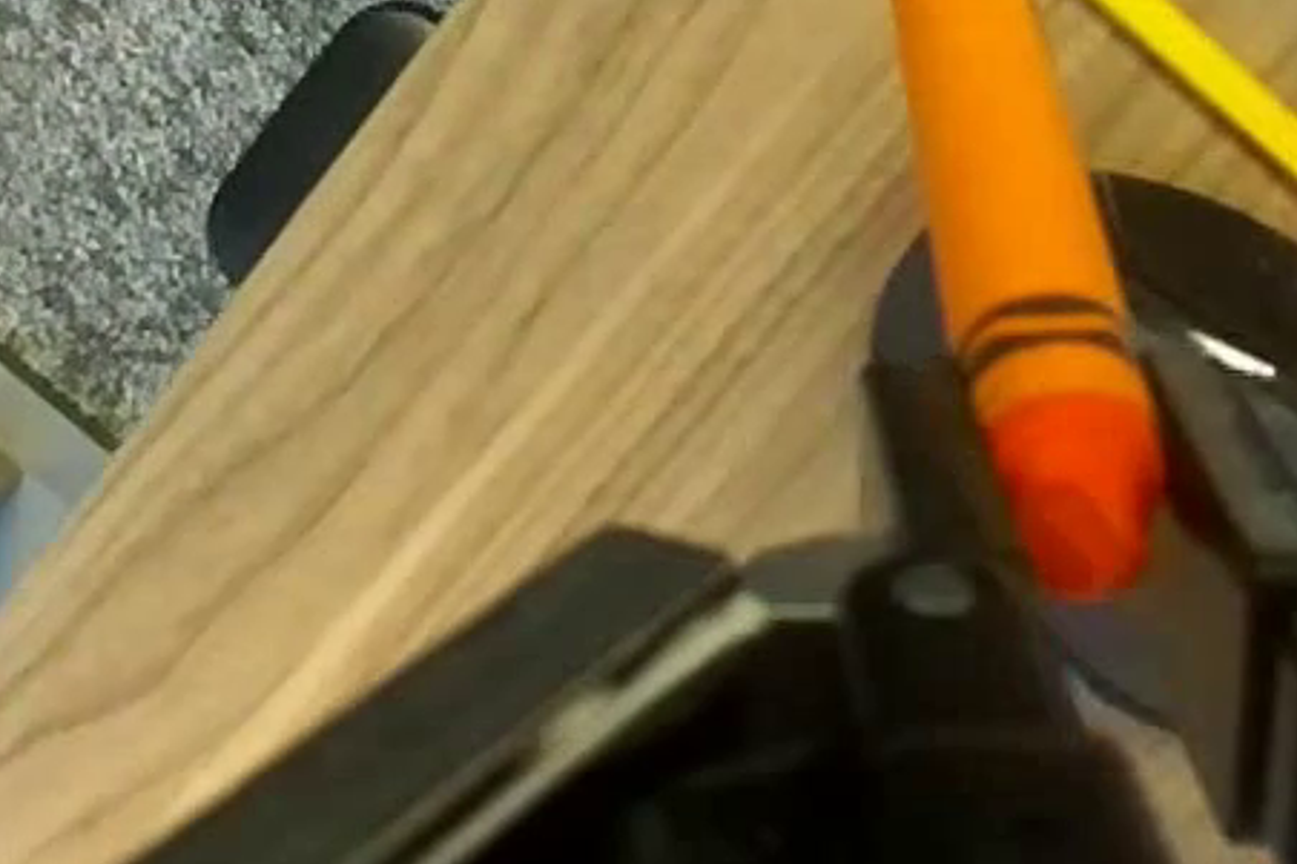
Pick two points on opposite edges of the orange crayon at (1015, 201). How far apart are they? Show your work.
Actual size ≈ 1.4 cm
Endpoints: (929, 225), (1089, 181)
Apparent size = √((1089 − 929)² + (225 − 181)²) = 166 px
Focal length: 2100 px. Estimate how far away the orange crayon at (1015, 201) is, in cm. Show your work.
Depth = focal length × actual size / apparent size = 2100 × 1.4 / 166 = 17.7 cm
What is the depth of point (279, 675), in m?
0.40
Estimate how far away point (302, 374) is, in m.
0.38
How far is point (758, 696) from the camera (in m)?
0.12
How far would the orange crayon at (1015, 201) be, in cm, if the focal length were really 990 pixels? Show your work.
Depth = focal length × actual size / apparent size = 990 × 1.4 / 166 = 8.3 cm
